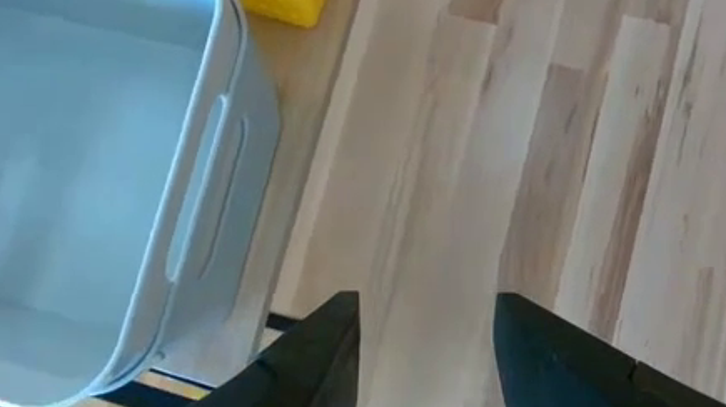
Q1. Can you measure the shelf at (296,145) to the spot at (643,134)? Use mm. Roughly is fine. Answer in a sentence.
A1. The distance separating the shelf at (296,145) and the spot at (643,134) is roughly 268 mm.

Q2. Who's closer to the camera, the shelf at (296,145) or the spot at (499,34)? Answer in a sentence.
A2. For the shelf at (296,145) versus the spot at (499,34), closer to the camera is the shelf at (296,145).

Q3. I'm checking: the spot at (416,160) further than 220 mm from the camera? Return a boolean.
A3. True

Q4. Depth comparison between the spot at (524,112) and the spot at (9,314): which is farther? Answer in a sentence.
A4. Of the pair the spot at (524,112) and the spot at (9,314), the one farther out is the spot at (524,112).

